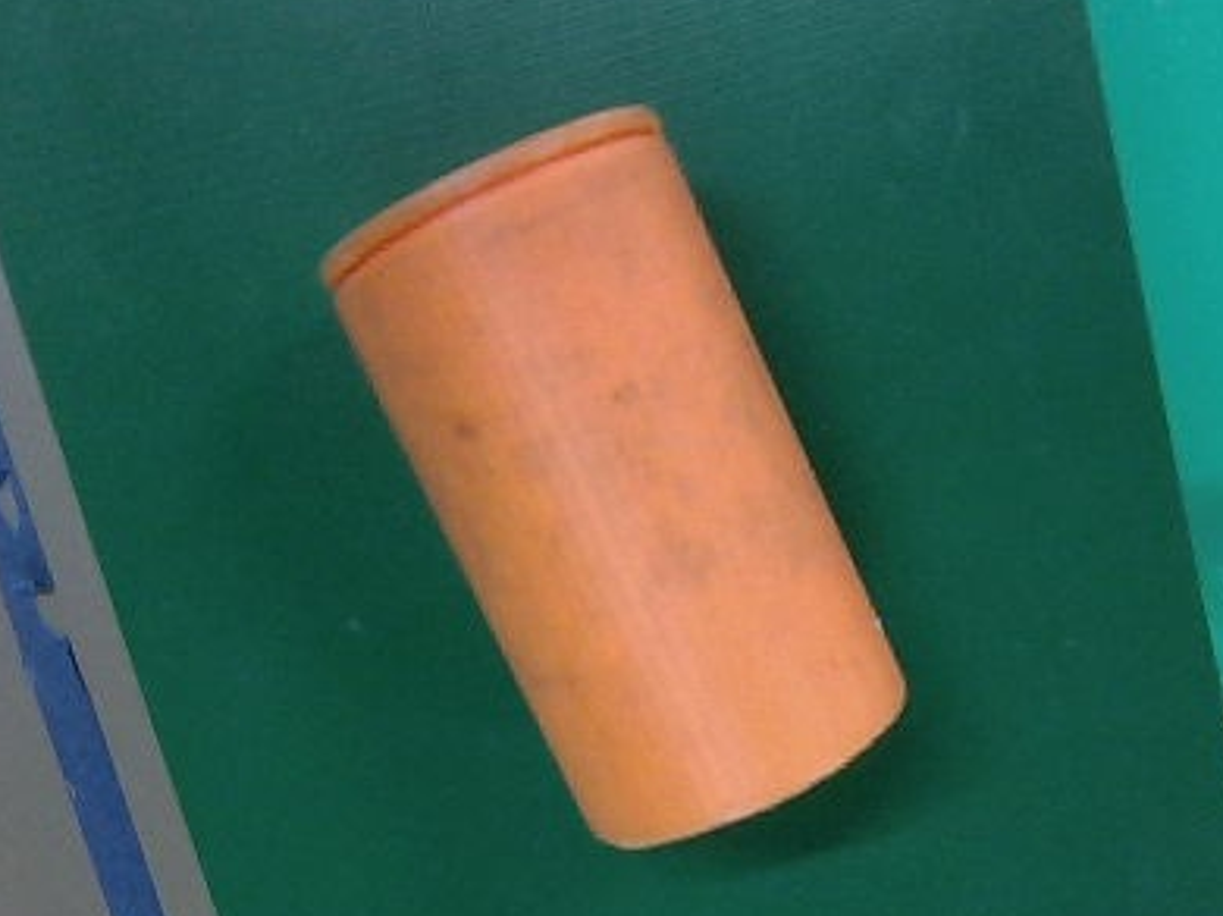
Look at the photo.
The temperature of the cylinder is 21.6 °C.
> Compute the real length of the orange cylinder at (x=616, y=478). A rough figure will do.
The maximum extent of the orange cylinder at (x=616, y=478) is roughly 8 cm.
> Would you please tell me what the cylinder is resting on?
The cylinder is resting on a dark green surface.
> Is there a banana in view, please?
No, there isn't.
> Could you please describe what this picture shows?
An orange cylinder with a rim at one end lies on a dark green surface, with a grey area and blue strip at the left and a brighter green area at the right.
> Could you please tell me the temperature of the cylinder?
21.6 °C
